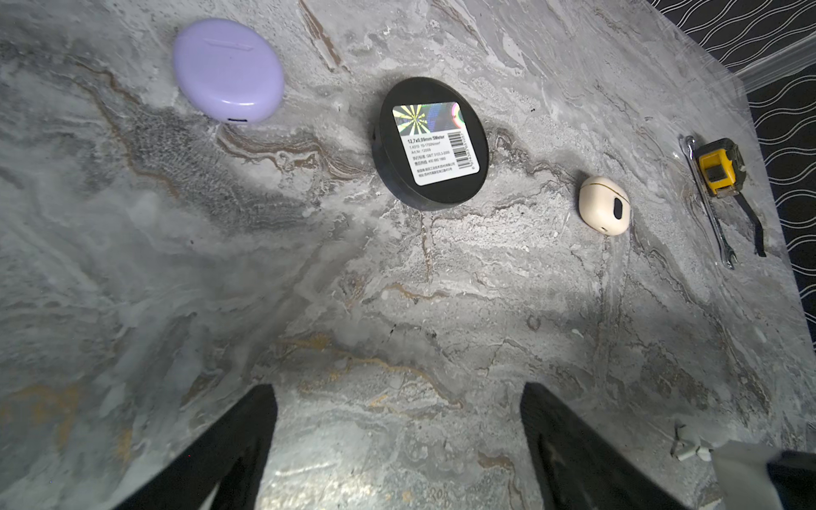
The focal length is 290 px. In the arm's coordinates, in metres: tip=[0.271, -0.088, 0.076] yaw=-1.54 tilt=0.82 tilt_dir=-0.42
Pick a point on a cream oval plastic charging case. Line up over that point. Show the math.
Cream oval plastic charging case: at (604, 209)
Where the gripper would land: (348, 371)
Offset right in the picture ≈ 0.222 m
Offset up in the picture ≈ 0.112 m
Picture right, in the arm's axes = (cos(yaw), sin(yaw)) = (cos(-1.54), sin(-1.54)) = (0.031, -1.000)
Picture up, in the arm's axes = (-sin(yaw), cos(yaw)) = (1.000, 0.031)
Move = offset right · picture right + offset up · picture up = 0.222 · (0.031, -1.000) + 0.112 · (1.000, 0.031) = (0.119, -0.219) m
New position = tip + move = (0.271, -0.088) + (0.119, -0.219) = (0.390, -0.307) m
Distance to move = √(0.119² + (-0.219)²) = 0.249 m
Lined up before the move (within 0.02 m)? 0.249 ≥ 0.02, so no
